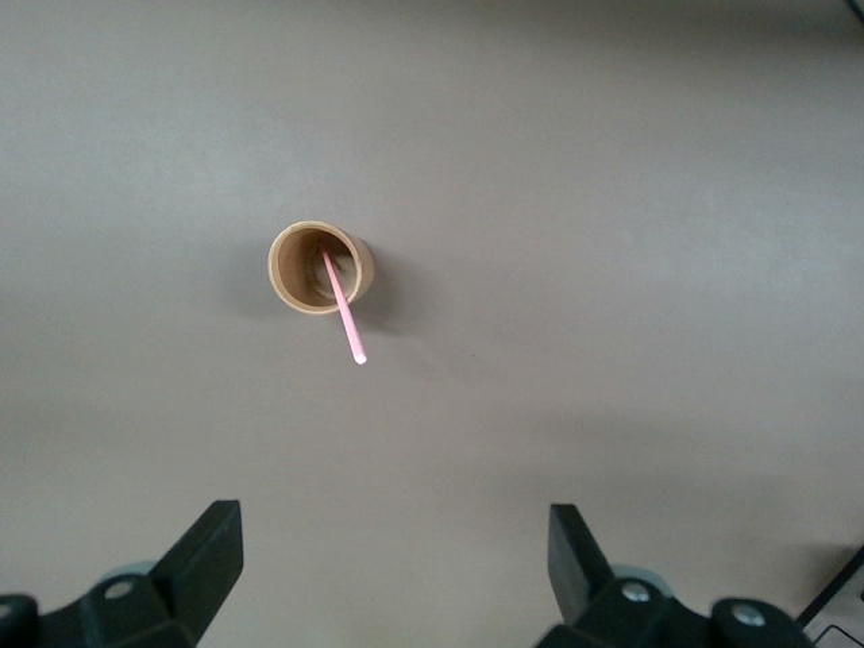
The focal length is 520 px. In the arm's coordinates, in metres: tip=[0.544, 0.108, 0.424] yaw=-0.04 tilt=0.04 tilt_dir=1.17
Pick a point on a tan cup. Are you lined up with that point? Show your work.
Tan cup: pixel (294, 262)
Where the gripper would land: (416, 349)
Offset right in the picture ≈ -0.118 m
Offset up in the picture ≈ 0.096 m
Picture right, in the arm's axes = (cos(yaw), sin(yaw)) = (cos(-0.04), sin(-0.04)) = (0.999, -0.040)
Picture up, in the arm's axes = (-sin(yaw), cos(yaw)) = (0.040, 0.999)
Move = offset right × picture right + offset up × picture up = -0.118 × (0.999, -0.040) + 0.096 × (0.040, 0.999) = (-0.114, 0.101) m
Target = tip + move = (0.544, 0.108) + (-0.114, 0.101) = (0.430, 0.209) m
Distance to move = √((-0.114)² + 0.101²) = 0.152 m
Lined up (within 0.02 m)? 0.152 ≥ 0.02, so no
